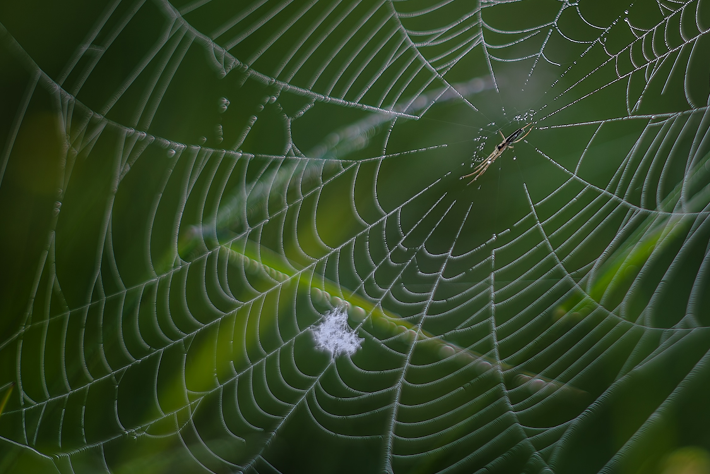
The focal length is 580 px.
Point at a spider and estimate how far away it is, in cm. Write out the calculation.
Position in the image: (499, 150)
Edge pixels: (467, 182), (534, 122)
Size in pixels = √((534 − 467)² + (182 − 122)²) = 90 px
True size ≈ 1.7 cm
Distance from the camera = focal length × true size ÷ size in pixels = 580 × 1.7 ÷ 90 = 11.0 cm
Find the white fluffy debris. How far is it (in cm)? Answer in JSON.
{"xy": [336, 334], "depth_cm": 10.5}
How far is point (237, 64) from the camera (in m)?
0.10
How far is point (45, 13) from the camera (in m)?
0.10
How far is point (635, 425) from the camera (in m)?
0.08
